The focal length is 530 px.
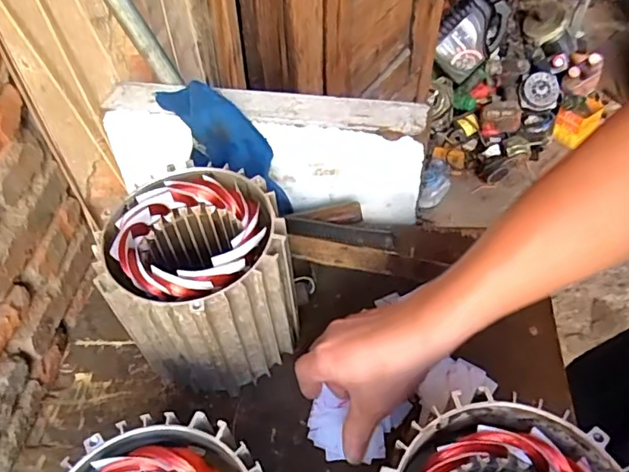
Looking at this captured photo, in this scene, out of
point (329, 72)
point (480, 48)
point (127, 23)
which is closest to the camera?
point (127, 23)

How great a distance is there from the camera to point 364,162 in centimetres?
57.0

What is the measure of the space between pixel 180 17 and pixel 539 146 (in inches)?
44.09

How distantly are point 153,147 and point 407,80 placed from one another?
0.770m

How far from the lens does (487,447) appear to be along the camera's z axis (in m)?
0.307

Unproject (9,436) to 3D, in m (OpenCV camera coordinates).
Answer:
(-0.396, 0.260, 0.692)

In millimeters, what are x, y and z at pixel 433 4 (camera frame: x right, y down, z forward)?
(249, -485, 1117)

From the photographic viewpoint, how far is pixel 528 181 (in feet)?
5.000

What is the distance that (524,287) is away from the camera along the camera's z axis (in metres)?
0.363

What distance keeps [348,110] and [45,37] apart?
0.362 meters

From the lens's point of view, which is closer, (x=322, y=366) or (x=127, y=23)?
(x=322, y=366)

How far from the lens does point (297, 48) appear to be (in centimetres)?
82.4

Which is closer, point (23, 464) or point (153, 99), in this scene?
point (23, 464)

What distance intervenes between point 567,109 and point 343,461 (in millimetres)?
1324

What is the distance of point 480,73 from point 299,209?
1096 millimetres

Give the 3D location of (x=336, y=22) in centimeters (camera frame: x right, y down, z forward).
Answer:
(3.6, -34.6, 86.3)

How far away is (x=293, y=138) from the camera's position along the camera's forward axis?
1.856 ft

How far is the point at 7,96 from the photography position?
634mm

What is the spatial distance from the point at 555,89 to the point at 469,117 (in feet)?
0.783

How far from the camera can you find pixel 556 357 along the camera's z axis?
0.477 metres

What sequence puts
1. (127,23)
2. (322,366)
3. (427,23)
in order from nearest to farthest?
(322,366) → (127,23) → (427,23)

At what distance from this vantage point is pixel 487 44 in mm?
1462

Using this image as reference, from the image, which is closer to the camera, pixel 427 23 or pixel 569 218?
pixel 569 218
